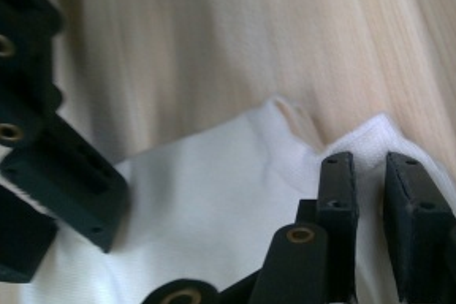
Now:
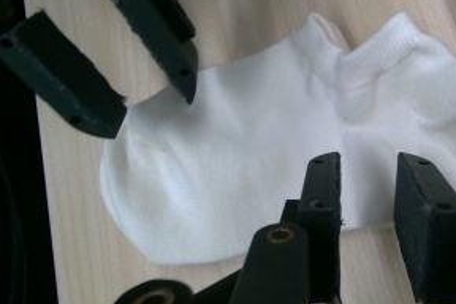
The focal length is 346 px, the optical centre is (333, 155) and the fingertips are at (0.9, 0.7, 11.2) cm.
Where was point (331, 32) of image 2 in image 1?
[297, 120]
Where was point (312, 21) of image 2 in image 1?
[272, 106]
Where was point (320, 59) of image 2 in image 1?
[281, 153]
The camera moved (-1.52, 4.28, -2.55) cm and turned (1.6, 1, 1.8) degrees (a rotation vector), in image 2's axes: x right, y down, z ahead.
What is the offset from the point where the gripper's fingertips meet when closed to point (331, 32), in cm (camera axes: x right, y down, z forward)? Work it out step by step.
Same point in image 1: (297, 120)
Lens distortion: small
Without the rotation = (297, 120) rotated by (-1.6, -1, -1.8) degrees = (290, 131)
Parallax in y = 131 - 32 = 99 px
Pixels from centre = 131 - 155 = -24 px
Depth = (focal length · move down - pixels from centre · move ahead) / parallax = (346 · 4.28 - (-24) · (-2.55)) / 99 = (1480.88 - 61.2) / 99 = 1419.68 / 99 = 14.3 cm
Right of the camera = (x - centre x) · depth / focal length = (331 - 333) · 14.3 / 346 = -0.1 cm
Down from the camera = (y - centre y) · depth / focal length = (32 - 155) · 14.3 / 346 = -5.1 cm
Offset = (right, down, depth) - fingertips = (-0.1, -5.1, 14.3) - (0.9, 0.7, 11.2) = (-1.0, -5.8, 3.1) cm
Between the fingers? no
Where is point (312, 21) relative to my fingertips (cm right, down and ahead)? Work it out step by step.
Same point in image 1: (272, 106)
Lens distortion: small
Without the rotation = (272, 106) rotated by (-1.6, -1, -1.8) degrees = (265, 118)
Parallax in y = 118 - 21 = 97 px
Pixels from centre = 118 - 155 = -37 px
Depth = (focal length · move down - pixels from centre · move ahead) / parallax = (346 · 4.28 - (-37) · (-2.55)) / 97 = (1480.88 - 94.35) / 97 = 1386.53 / 97 = 14.3 cm
Right of the camera = (x - centre x) · depth / focal length = (312 - 333) · 14.3 / 346 = -0.9 cm
Down from the camera = (y - centre y) · depth / focal length = (21 - 155) · 14.3 / 346 = -5.5 cm
Offset = (right, down, depth) - fingertips = (-0.9, -5.5, 14.3) - (0.9, 0.7, 11.2) = (-1.8, -6.2, 3.1) cm
Between the fingers? no
